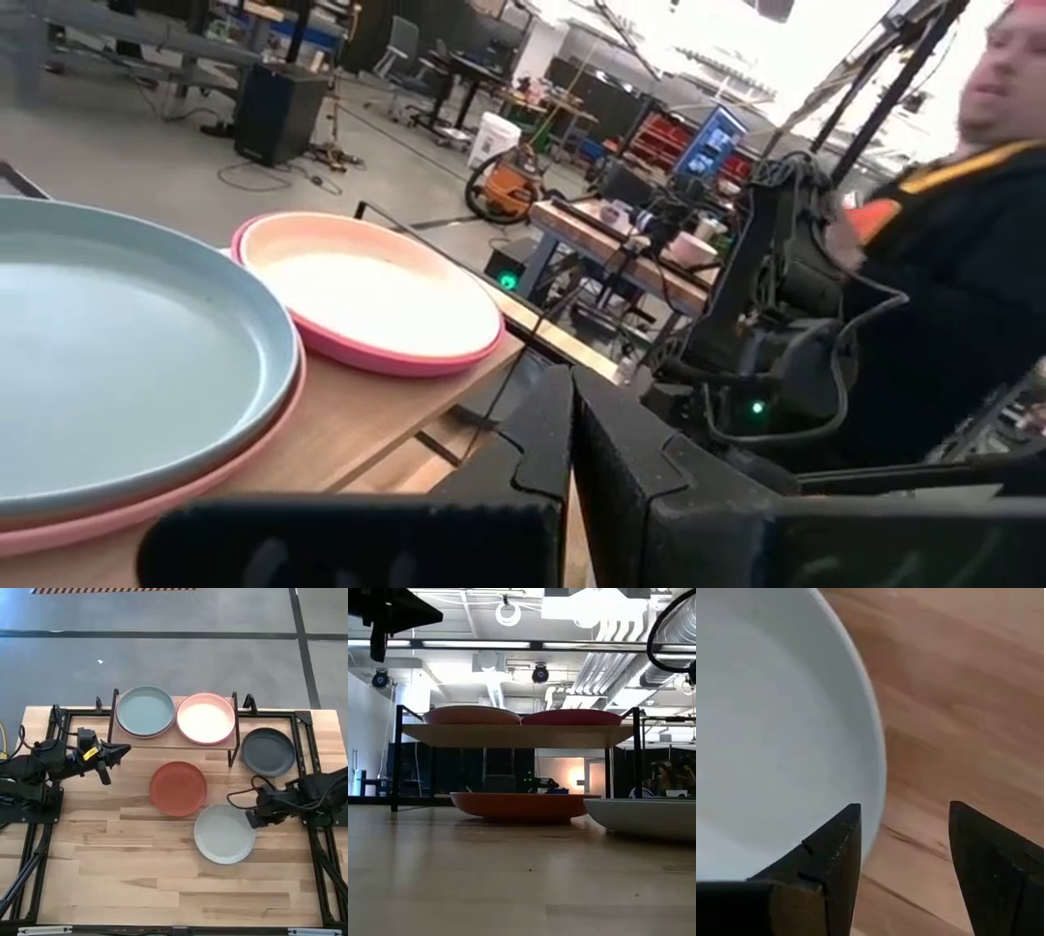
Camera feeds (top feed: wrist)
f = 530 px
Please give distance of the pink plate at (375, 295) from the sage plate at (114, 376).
19.5 cm.
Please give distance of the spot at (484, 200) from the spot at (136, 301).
423.8 cm.
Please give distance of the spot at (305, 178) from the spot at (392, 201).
59.0 cm.
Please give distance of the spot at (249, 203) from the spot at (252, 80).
93.6 cm.
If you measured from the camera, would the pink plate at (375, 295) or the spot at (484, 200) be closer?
The pink plate at (375, 295).
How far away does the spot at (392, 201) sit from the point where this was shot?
369.1 cm.
